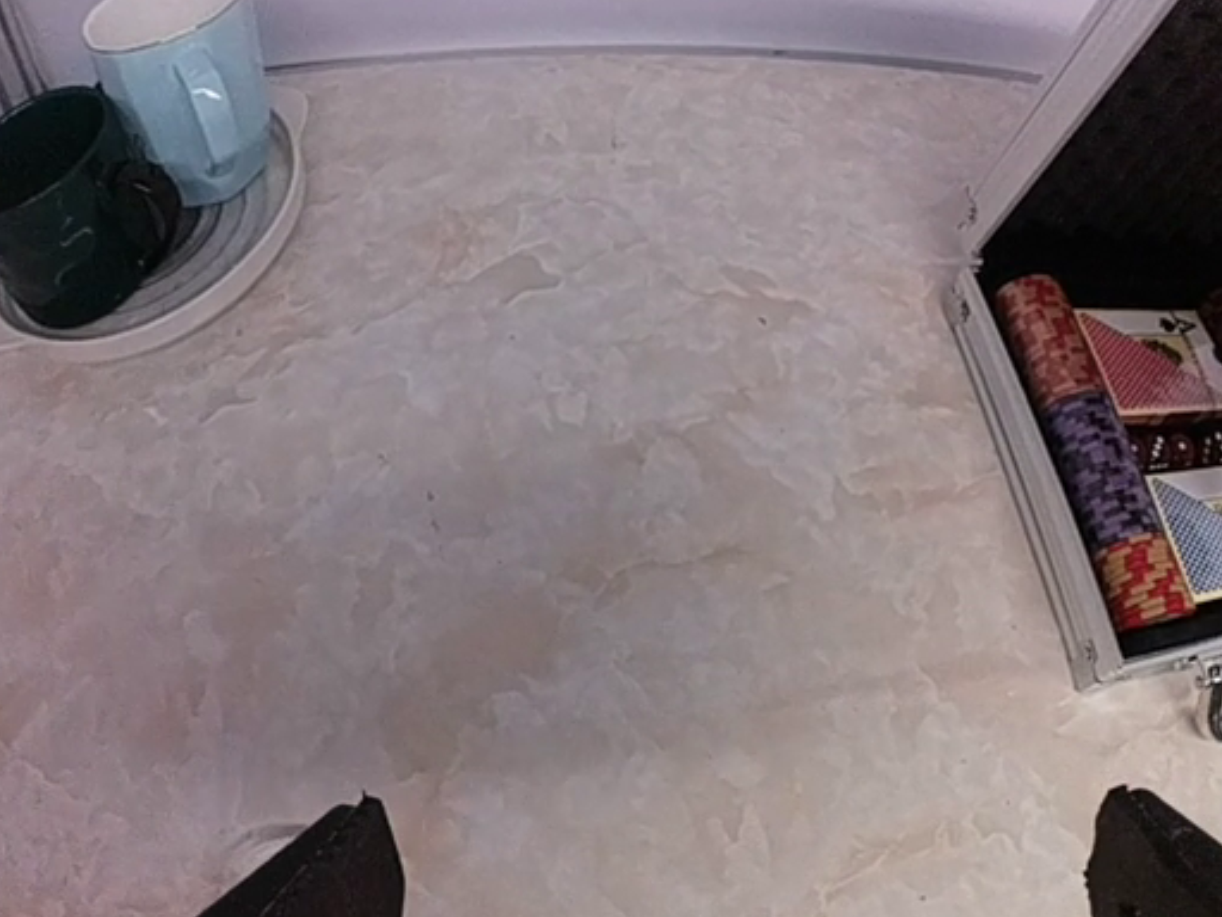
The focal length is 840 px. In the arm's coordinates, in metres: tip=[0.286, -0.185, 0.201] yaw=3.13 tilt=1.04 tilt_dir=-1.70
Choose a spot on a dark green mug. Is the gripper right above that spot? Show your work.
Dark green mug: at (72, 216)
Where the gripper would land: (631, 899)
Offset right in the picture ≈ -0.261 m
Offset up in the picture ≈ 0.223 m
Picture right, in the arm's axes = (cos(yaw), sin(yaw)) = (cos(3.13), sin(3.13)) = (-1.000, 0.012)
Picture up, in the arm's axes = (-sin(yaw), cos(yaw)) = (-0.012, -1.000)
Move = offset right × picture right + offset up × picture up = -0.261 × (-1.000, 0.012) + 0.223 × (-0.012, -1.000) = (0.258, -0.226) m
Goal = tip + move = (0.286, -0.185) + (0.258, -0.226) = (0.544, -0.411) m
Distance to move = √(0.258² + (-0.226)²) = 0.343 m
Lined up (within 0.02 m)? 0.343 ≥ 0.02, so no
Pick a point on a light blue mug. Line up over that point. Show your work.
Light blue mug: at (173, 41)
Where the gripper would land: (631, 899)
Offset right in the picture ≈ -0.222 m
Offset up in the picture ≈ 0.281 m
Picture right, in the arm's axes = (cos(yaw), sin(yaw)) = (cos(3.13), sin(3.13)) = (-1.000, 0.012)
Picture up, in the arm's axes = (-sin(yaw), cos(yaw)) = (-0.012, -1.000)
Move = offset right × picture right + offset up × picture up = -0.222 × (-1.000, 0.012) + 0.281 × (-0.012, -1.000) = (0.219, -0.284) m
Goal = tip + move = (0.286, -0.185) + (0.219, -0.284) = (0.505, -0.469) m
Distance to move = √(0.219² + (-0.284)²) = 0.359 m
Lined up before the move (within 0.02 m)? 0.359 ≥ 0.02, so no
